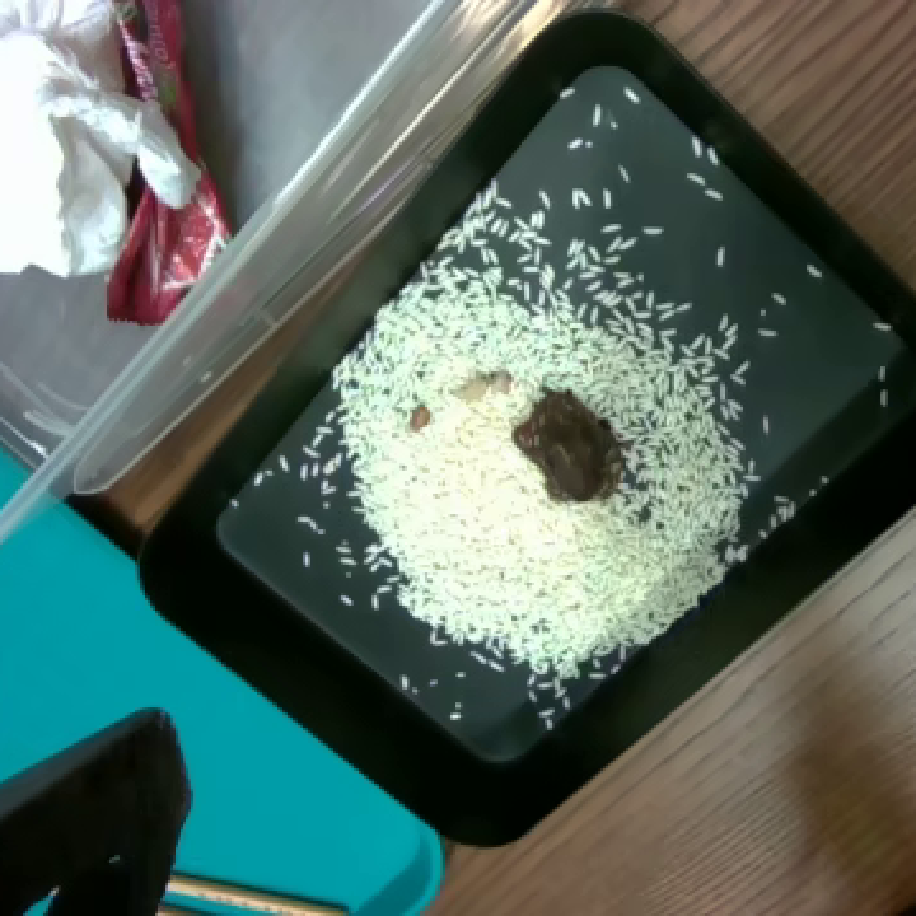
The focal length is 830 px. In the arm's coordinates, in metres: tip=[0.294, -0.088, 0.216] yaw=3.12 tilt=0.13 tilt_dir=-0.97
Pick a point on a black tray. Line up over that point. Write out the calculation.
Black tray: pixel (868, 382)
Spot straight below the gripper: (624, 357)
Offset right in the picture ~ 0.089 m
Offset up in the picture ~ -0.007 m
Picture right, in the arm's axes = (cos(yaw), sin(yaw)) = (cos(3.12), sin(3.12)) = (-1.000, 0.022)
Picture up, in the arm's axes = (-sin(yaw), cos(yaw)) = (-0.022, -1.000)
Move = offset right * picture right + offset up * picture up = 0.089 * (-1.000, 0.022) + (-0.007) * (-0.022, -1.000) = (-0.089, 0.009) m
Target = tip + move = (0.294, -0.088) + (-0.089, 0.009) = (0.205, -0.079) m
Distance to move = sqrt((-0.089)**2 + 0.009**2) = 0.089 m
Lined up before moving (within 0.02 m)? 0.089 >= 0.02, so no
